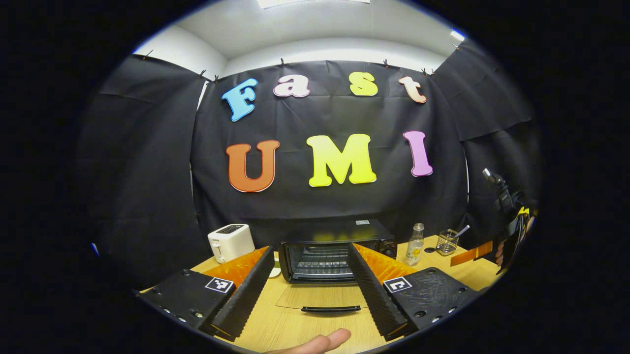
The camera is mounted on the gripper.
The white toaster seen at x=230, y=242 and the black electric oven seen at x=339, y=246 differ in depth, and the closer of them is the black electric oven.
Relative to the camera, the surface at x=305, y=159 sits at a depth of 738 mm.
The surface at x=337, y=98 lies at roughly 769 mm from the camera.
